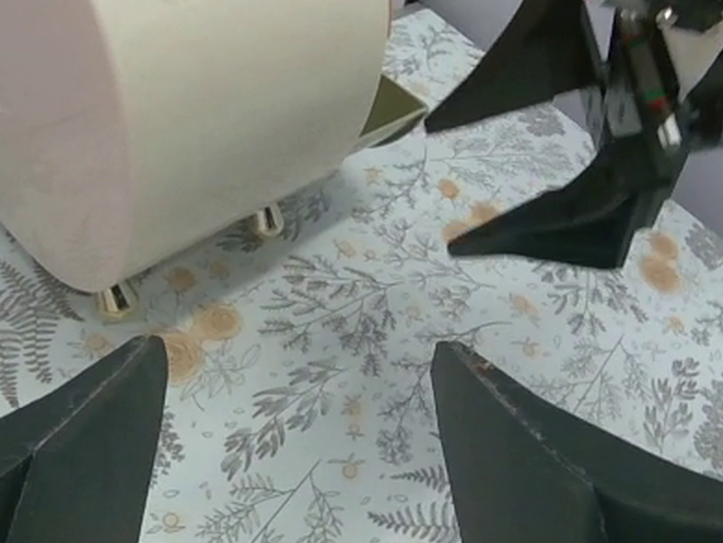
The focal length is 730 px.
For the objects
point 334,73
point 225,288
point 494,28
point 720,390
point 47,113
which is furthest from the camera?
point 494,28

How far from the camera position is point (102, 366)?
12.1 centimetres

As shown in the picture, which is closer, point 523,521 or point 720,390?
point 523,521

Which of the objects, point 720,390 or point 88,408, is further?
point 720,390

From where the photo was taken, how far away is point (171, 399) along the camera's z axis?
414 millimetres

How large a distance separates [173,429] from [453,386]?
0.993 ft

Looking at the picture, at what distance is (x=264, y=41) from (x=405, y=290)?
24.9cm

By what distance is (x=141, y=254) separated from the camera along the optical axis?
35.9 cm

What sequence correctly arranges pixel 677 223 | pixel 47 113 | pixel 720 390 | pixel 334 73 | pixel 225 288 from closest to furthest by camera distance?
pixel 47 113
pixel 334 73
pixel 225 288
pixel 720 390
pixel 677 223

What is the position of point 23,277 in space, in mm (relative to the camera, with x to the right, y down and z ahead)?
(-206, 3, 428)

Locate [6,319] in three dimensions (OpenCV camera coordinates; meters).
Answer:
(-0.206, 0.028, 0.406)

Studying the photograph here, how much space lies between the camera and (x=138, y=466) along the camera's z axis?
12.6cm

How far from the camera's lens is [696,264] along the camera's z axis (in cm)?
67.0

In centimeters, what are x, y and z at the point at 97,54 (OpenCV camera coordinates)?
(-10.3, -8.5, 27.6)

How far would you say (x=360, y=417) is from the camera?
451 millimetres

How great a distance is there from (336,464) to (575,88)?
0.243 m

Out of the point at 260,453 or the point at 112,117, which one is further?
the point at 260,453

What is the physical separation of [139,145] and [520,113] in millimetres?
506

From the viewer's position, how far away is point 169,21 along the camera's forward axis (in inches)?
11.25

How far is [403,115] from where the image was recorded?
0.490m

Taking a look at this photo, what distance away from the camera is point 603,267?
350mm

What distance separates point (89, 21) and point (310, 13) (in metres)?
0.108

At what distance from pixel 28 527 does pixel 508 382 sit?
0.242ft
